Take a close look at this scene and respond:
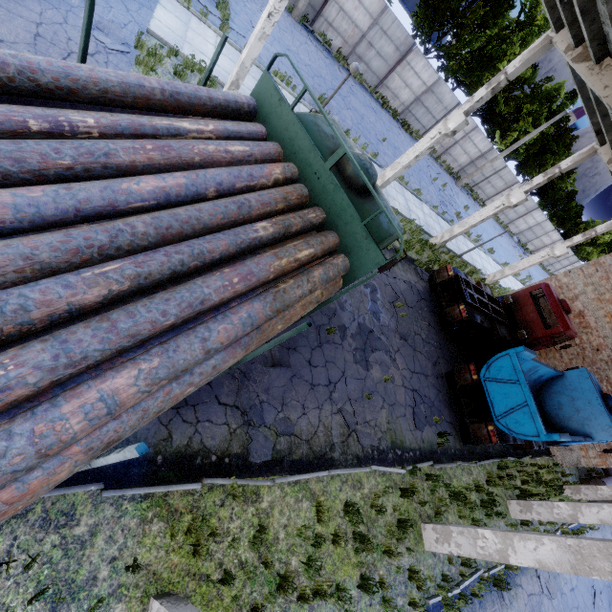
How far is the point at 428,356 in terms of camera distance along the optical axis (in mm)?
12500

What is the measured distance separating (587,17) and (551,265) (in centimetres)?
4792

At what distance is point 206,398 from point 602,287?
22050 mm

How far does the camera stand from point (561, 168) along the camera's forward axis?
530 inches

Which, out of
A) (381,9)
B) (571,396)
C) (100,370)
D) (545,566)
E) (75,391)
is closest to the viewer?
(75,391)

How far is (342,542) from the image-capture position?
265 inches

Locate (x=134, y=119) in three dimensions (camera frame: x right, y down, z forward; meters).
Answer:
(-1.70, -1.85, 3.04)

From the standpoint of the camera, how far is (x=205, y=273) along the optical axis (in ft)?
10.5

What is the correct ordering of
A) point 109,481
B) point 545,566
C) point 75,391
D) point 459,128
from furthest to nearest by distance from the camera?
point 459,128
point 545,566
point 109,481
point 75,391

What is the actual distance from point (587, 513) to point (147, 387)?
14615 mm

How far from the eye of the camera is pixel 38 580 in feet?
12.6

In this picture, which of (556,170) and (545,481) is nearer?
(556,170)

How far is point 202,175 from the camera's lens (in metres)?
3.29

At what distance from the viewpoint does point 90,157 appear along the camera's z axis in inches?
102

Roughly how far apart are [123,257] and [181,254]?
45 cm

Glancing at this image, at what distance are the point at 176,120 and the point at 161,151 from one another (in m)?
0.64

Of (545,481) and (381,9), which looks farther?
(381,9)

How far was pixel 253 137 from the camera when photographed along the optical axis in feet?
14.0

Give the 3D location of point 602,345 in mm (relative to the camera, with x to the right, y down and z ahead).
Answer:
(16162, 2160, 16656)

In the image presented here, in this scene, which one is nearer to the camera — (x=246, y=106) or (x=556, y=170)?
(x=246, y=106)

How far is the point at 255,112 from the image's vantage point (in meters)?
4.59

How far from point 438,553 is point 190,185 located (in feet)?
35.6

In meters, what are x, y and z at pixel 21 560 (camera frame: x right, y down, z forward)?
(-3.55, 3.18, 3.81)
